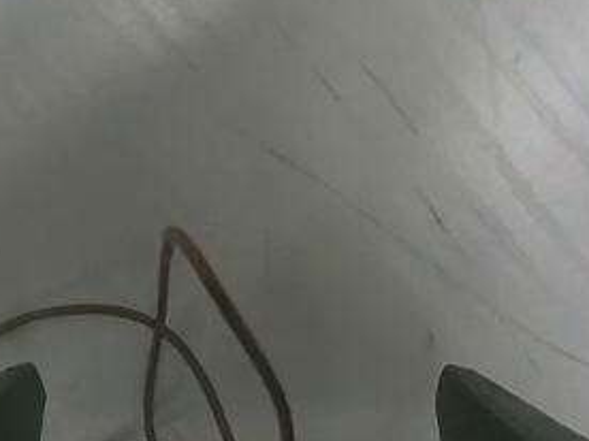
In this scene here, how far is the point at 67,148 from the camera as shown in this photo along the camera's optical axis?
163mm

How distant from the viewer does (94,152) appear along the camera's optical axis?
0.163 m

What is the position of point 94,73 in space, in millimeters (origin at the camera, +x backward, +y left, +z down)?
(-159, 38, -28)

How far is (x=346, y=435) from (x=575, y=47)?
89 mm

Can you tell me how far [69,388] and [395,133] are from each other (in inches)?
3.33

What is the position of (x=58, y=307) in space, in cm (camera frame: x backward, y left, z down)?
(-16.7, 4.8, 1.7)

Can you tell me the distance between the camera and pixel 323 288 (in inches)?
6.74

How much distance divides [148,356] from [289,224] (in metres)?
0.040

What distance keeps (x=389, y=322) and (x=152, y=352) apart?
49 mm

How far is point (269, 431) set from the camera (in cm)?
17.6

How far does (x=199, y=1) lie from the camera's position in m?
0.156

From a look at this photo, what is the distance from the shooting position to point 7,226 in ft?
0.546

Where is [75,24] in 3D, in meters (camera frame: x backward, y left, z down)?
(-0.156, 0.040, -0.037)

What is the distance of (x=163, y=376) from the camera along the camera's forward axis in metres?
0.171

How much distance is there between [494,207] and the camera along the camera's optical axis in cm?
16.7

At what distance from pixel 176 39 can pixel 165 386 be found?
0.228 feet

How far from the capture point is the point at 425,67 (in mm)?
160

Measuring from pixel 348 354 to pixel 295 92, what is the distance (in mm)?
55
